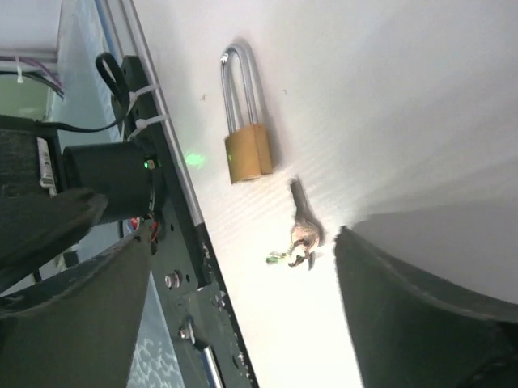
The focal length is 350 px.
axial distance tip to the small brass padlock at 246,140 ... 0.050 metres
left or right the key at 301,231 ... right
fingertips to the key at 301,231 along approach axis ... 0.010 metres
